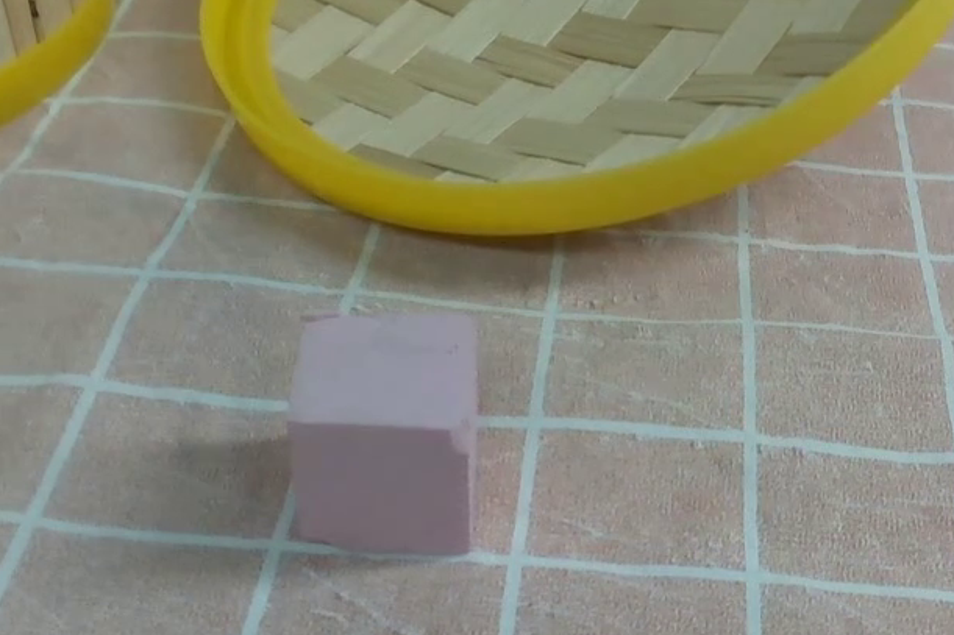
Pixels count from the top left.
Where along the depth axis is the pink cube, counting from the camera? Roughly is fine.
Roughly 272 mm
Tell me if the pink cube is wider than 80 mm.
No
